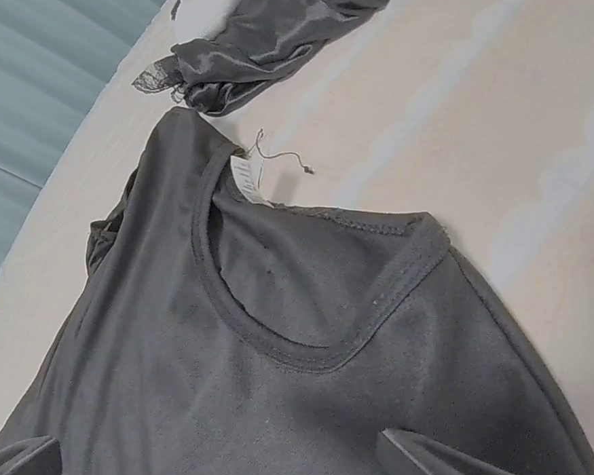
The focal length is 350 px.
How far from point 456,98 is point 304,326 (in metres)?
0.124

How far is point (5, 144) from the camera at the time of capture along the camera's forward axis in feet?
3.923

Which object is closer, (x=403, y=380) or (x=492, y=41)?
(x=403, y=380)

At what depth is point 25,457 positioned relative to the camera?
0.188 ft

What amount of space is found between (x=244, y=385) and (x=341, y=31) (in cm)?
23.2

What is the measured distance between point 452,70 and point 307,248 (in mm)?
114

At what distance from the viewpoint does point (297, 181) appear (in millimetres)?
201

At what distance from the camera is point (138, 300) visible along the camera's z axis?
241 millimetres

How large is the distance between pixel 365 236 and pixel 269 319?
5.8 centimetres

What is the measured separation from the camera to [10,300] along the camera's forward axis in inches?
26.63

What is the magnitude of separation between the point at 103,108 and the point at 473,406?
1006 mm

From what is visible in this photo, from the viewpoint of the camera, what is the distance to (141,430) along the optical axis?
17.7 centimetres

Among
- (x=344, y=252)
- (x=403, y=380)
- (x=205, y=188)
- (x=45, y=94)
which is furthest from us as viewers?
(x=45, y=94)

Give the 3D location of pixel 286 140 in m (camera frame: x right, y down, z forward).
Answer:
(-0.006, -0.062, 0.224)

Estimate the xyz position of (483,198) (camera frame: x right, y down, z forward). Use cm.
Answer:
(7.1, -1.5, 13.1)

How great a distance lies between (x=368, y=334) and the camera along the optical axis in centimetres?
12.6

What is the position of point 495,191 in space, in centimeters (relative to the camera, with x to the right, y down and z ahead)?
(7.6, -1.8, 12.9)

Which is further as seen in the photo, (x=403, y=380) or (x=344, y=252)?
(x=344, y=252)

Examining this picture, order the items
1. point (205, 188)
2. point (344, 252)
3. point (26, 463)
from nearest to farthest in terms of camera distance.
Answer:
1. point (26, 463)
2. point (344, 252)
3. point (205, 188)

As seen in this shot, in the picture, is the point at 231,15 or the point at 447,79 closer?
the point at 447,79

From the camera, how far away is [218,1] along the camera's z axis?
0.915ft

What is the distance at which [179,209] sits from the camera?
9.69 inches

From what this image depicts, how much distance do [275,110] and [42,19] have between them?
146.5 centimetres
